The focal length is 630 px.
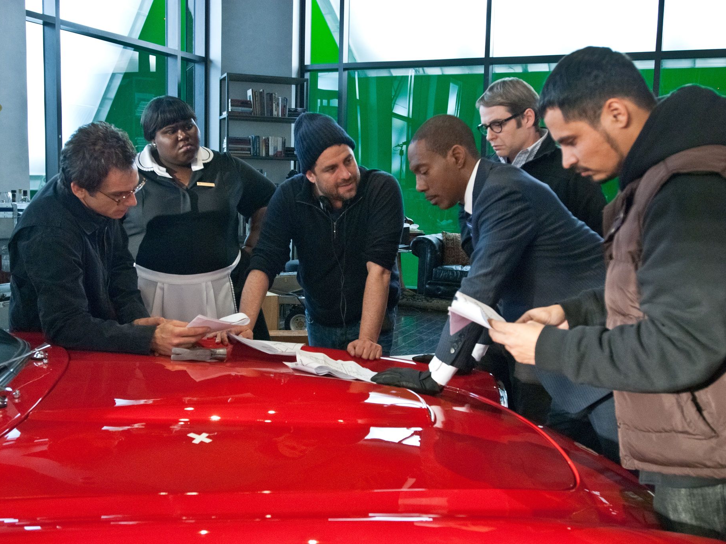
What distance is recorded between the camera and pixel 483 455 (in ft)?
4.62

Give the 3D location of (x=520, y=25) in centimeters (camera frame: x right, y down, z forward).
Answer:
(219, -344, 884)

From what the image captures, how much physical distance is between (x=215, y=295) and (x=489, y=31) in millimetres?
7289

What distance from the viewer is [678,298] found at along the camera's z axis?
1.00 meters

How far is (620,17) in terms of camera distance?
333 inches

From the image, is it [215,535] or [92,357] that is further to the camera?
[92,357]

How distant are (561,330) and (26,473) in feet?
3.40

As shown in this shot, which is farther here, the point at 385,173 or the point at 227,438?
the point at 385,173

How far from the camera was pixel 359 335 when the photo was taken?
2.68 m

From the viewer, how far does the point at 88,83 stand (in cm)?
808

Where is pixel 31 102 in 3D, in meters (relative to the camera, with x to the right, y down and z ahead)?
(-3.91, -2.00, 7.46)

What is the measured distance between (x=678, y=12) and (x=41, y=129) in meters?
8.13

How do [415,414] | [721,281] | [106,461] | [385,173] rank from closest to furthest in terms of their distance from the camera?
[721,281]
[106,461]
[415,414]
[385,173]

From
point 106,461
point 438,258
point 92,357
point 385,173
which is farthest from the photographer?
point 438,258

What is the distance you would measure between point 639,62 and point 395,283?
709 cm

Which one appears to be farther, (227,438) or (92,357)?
(92,357)

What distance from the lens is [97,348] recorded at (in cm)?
201

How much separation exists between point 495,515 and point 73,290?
4.98 feet

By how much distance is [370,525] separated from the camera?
106 centimetres

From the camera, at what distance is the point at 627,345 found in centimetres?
108

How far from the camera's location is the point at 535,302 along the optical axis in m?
2.07

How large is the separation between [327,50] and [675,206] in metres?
9.40

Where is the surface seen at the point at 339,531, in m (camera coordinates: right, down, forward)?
(-0.04, 0.42, 1.04)
